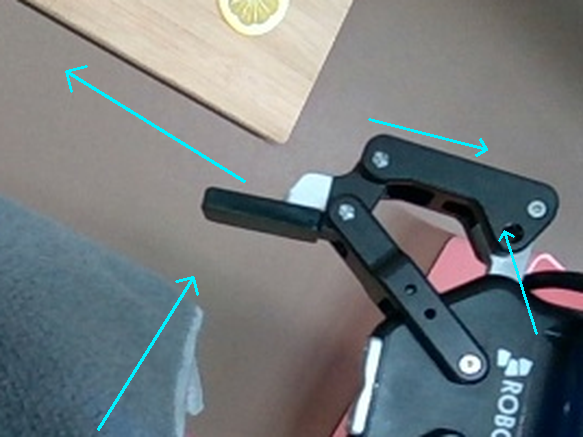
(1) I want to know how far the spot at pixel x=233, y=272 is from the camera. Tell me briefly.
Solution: 69.6 centimetres, roughly.
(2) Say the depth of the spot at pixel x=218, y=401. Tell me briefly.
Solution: Maybe 72.3 centimetres.
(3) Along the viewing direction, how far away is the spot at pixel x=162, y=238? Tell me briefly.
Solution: Somewhere near 64.5 centimetres.
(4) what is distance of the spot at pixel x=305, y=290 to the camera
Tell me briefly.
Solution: The depth is 75.0 centimetres.
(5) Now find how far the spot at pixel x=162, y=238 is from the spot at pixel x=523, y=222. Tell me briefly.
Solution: I'd say 41.0 centimetres.
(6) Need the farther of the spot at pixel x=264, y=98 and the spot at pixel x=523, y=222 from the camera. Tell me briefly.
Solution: My answer is the spot at pixel x=264, y=98.
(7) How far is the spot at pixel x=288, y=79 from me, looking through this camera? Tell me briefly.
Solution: Maybe 66.8 centimetres.
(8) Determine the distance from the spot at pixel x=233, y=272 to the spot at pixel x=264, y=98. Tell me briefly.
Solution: Best guess: 14.2 centimetres.
